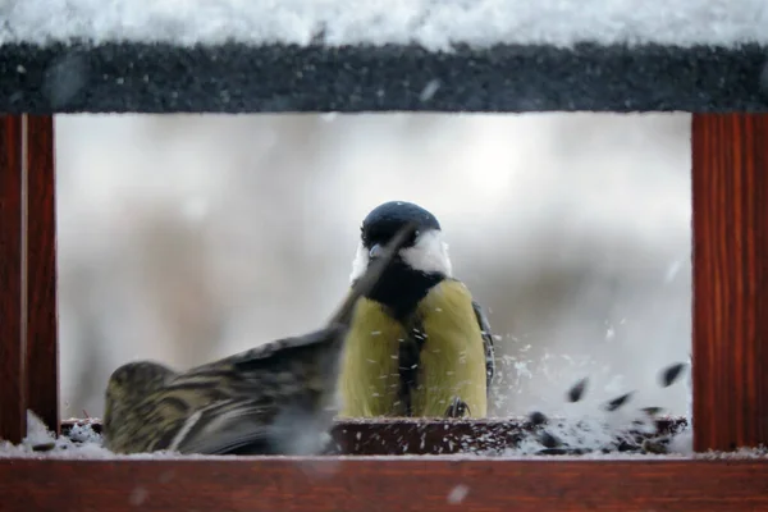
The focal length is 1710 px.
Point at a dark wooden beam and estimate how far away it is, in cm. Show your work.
Position in the image: (41, 272)
Edges: (39, 115), (49, 428)
Apparent size = √((49 − 39)² + (428 − 115)²) = 313 px
Physical size ≈ 10.0 cm
Depth = focal length × physical size / apparent size = 1710 × 10.0 / 313 = 54.6 cm
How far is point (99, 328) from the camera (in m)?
1.032
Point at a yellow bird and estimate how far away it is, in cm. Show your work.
Position in the image: (414, 329)
Edges: (398, 201), (424, 416)
Apparent size = √((424 − 398)² + (416 − 201)²) = 217 px
Physical size ≈ 9.1 cm
Depth = focal length × physical size / apparent size = 1710 × 9.1 / 217 = 71.7 cm
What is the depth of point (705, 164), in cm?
47.3
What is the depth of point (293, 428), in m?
0.518
